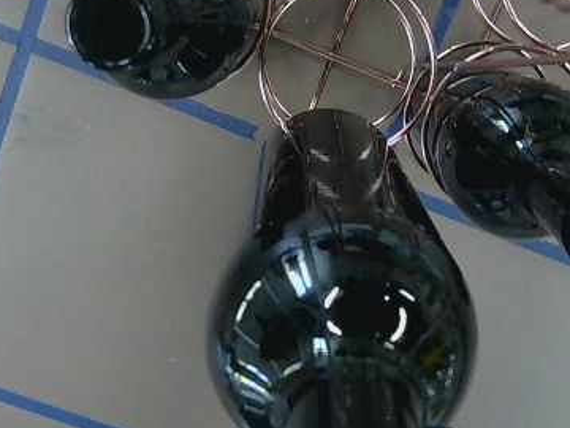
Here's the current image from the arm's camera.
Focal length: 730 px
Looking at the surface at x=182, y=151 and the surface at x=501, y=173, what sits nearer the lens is the surface at x=501, y=173.
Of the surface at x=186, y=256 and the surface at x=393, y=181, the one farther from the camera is the surface at x=186, y=256.
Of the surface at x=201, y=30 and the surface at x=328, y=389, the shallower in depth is the surface at x=328, y=389.
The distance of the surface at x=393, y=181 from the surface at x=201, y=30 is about ten centimetres.
